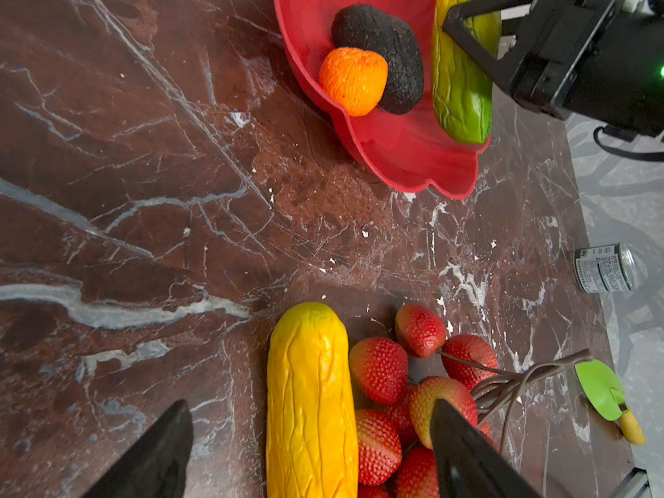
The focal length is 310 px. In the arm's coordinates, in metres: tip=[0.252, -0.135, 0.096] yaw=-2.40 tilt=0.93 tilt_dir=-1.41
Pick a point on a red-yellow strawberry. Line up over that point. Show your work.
Red-yellow strawberry: at (376, 431)
Where the gripper would land: (205, 383)
Offset right in the picture ≈ 0.091 m
Offset up in the picture ≈ -0.029 m
Picture right, in the arm's axes = (cos(yaw), sin(yaw)) = (cos(-2.40), sin(-2.40)) = (-0.737, -0.675)
Picture up, in the arm's axes = (-sin(yaw), cos(yaw)) = (0.675, -0.737)
Move = offset right × picture right + offset up × picture up = 0.091 × (-0.737, -0.675) + (-0.029) × (0.675, -0.737) = (-0.087, -0.040) m
Goal = tip + move = (0.252, -0.135) + (-0.087, -0.040) = (0.165, -0.175) m
Length of the move = √((-0.087)² + (-0.040)²) = 0.096 m
Lined up to begin with (within 0.02 m)? 0.096 ≥ 0.02, so no
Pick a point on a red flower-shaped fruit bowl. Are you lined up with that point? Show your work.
Red flower-shaped fruit bowl: at (404, 147)
Where the gripper would land: (205, 383)
Offset right in the picture ≈ 0.169 m
Offset up in the picture ≈ 0.180 m
Picture right, in the arm's axes = (cos(yaw), sin(yaw)) = (cos(-2.40), sin(-2.40)) = (-0.737, -0.675)
Picture up, in the arm's axes = (-sin(yaw), cos(yaw)) = (0.675, -0.737)
Move = offset right × picture right + offset up × picture up = 0.169 × (-0.737, -0.675) + 0.180 × (0.675, -0.737) = (-0.003, -0.247) m
Goal = tip + move = (0.252, -0.135) + (-0.003, -0.247) = (0.249, -0.382) m
Length of the move = √((-0.003)² + (-0.247)²) = 0.247 m
Lined up (within 0.02 m)? 0.247 ≥ 0.02, so no
